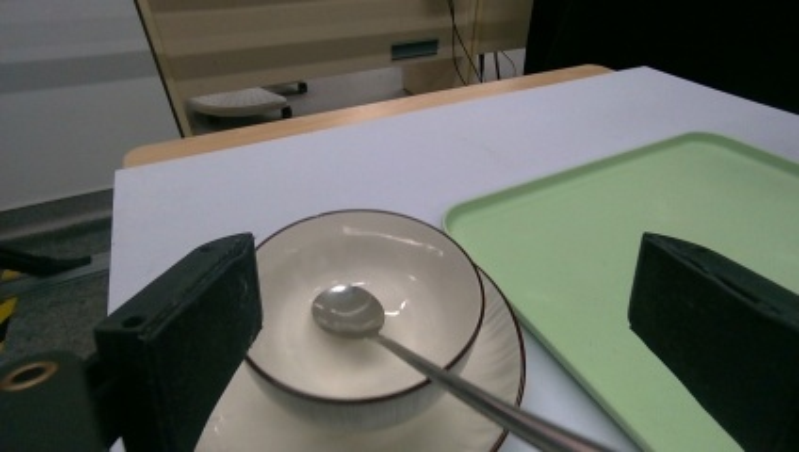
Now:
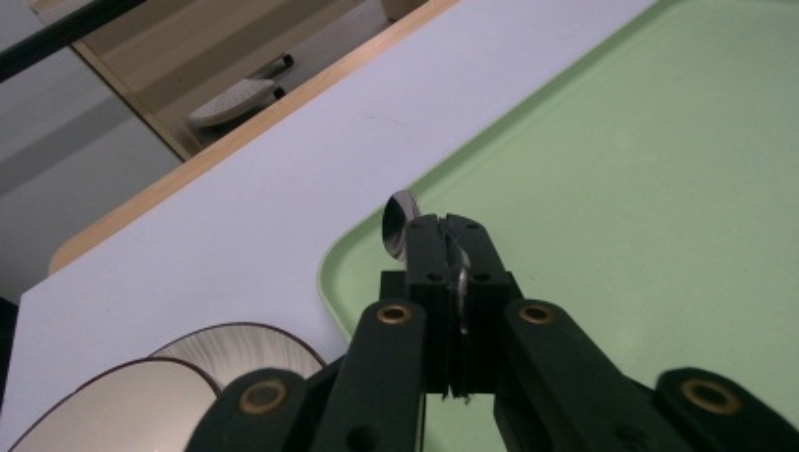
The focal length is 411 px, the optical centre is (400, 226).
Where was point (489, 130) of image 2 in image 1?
[567, 172]
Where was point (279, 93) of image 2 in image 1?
[286, 111]
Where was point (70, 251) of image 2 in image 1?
[147, 154]
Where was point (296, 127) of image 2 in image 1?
[395, 126]
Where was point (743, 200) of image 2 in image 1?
[738, 256]
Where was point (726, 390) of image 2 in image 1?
on the gripper
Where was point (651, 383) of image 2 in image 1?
hidden
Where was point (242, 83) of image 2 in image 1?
[255, 90]
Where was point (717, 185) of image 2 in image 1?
[722, 244]
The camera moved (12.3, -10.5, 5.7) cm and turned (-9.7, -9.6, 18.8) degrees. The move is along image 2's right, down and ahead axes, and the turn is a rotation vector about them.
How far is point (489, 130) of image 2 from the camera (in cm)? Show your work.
In image 1: (567, 172)
Lens distortion: small
Without the rotation = (567, 172) rotated by (9.7, 9.6, -18.8) degrees = (621, 20)
Disparity in x = 621 - 489 = 132 px
Pixels from centre = 621 - 400 = 221 px
Depth = (focal length · move right - pixels from centre · move ahead) / disparity = (411 · 12.3 - 221 · 5.7) / 132 = (5055.3 - 1259.7) / 132 = 3795.6 / 132 = 28.8 cm
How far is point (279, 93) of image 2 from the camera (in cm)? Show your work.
In image 1: (286, 111)
Lens distortion: small
Without the rotation = (286, 111) rotated by (9.7, 9.6, -18.8) degrees = (310, 73)
Disparity in x = 310 - 279 = 31 px
Pixels from centre = 310 - 400 = -90 px
Depth = (focal length · move right - pixels from centre · move ahead) / disparity = (411 · 12.3 - (-90) · 5.7) / 31 = (5055.3 - (-513)) / 31 = 5568.3 / 31 = 179.6 cm
